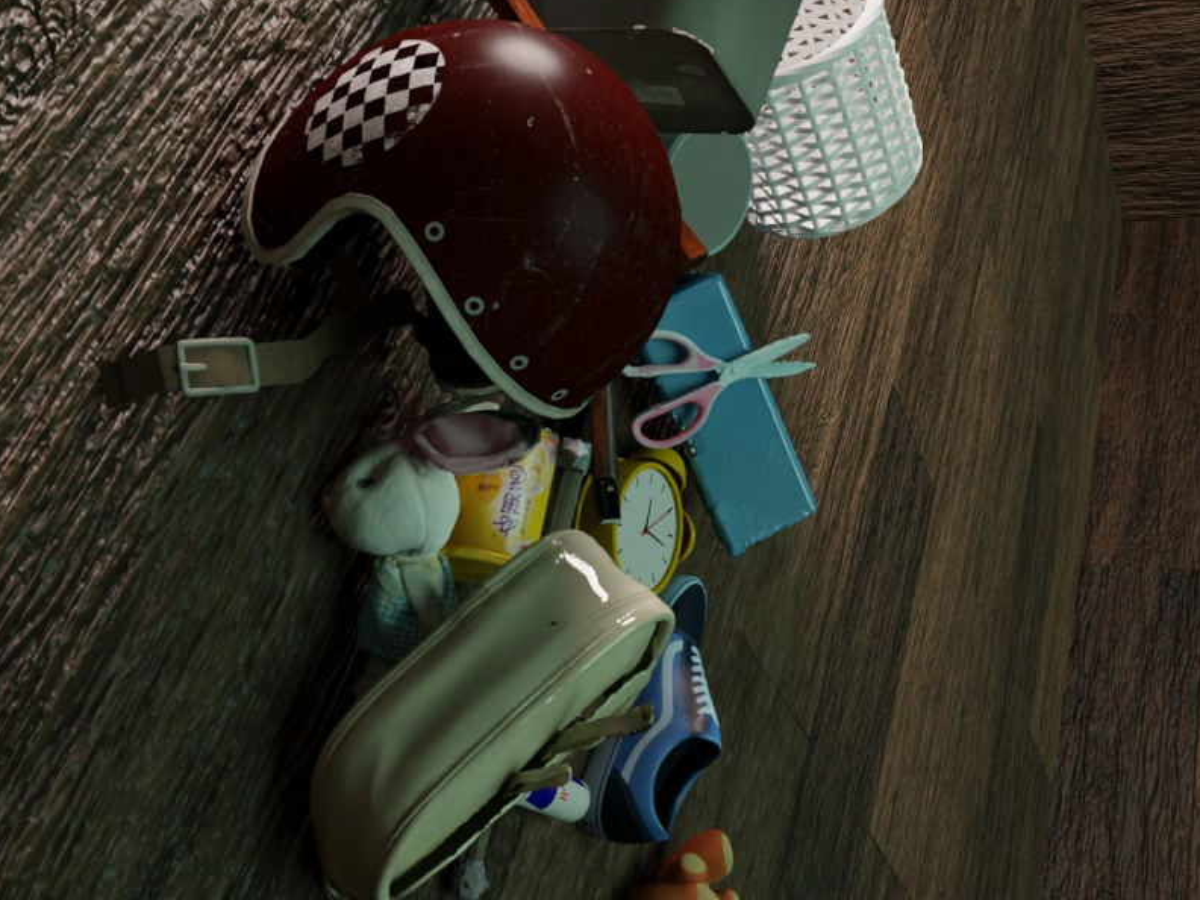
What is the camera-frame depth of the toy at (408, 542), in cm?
84.0
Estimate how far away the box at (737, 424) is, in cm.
120.5
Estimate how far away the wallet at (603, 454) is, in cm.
105.1
